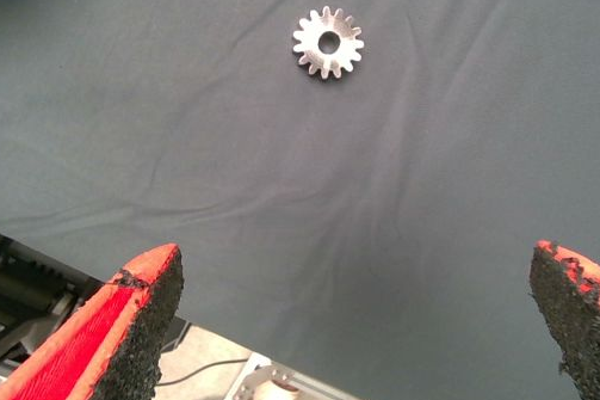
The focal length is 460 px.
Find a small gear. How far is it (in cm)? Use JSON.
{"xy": [333, 28], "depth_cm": 32.4}
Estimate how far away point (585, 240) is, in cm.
39.8
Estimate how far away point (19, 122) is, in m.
0.33
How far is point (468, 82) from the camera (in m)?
0.37
